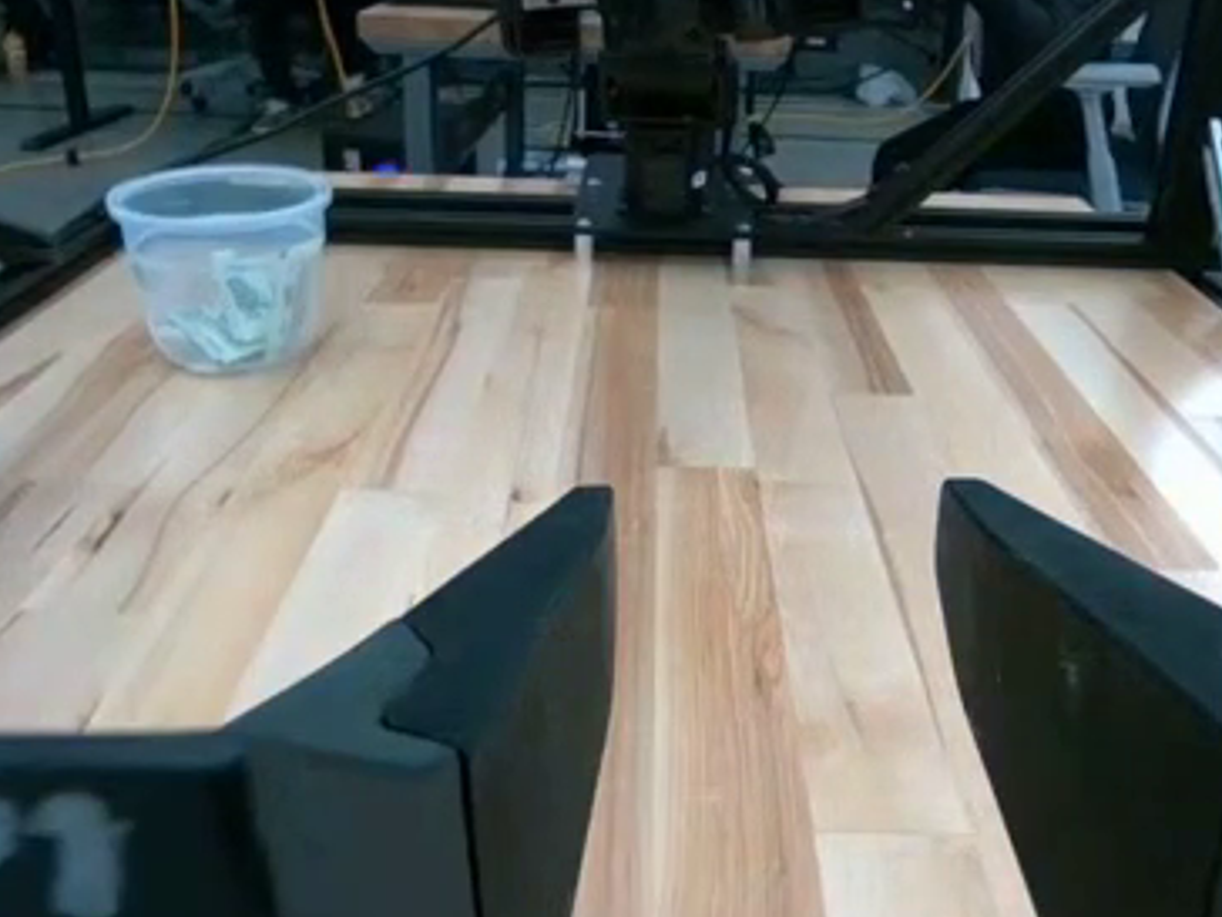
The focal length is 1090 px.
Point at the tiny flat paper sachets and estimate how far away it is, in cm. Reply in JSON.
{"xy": [229, 307], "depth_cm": 53.2}
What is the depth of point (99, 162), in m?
3.460
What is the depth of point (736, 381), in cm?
57.3
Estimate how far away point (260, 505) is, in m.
0.439
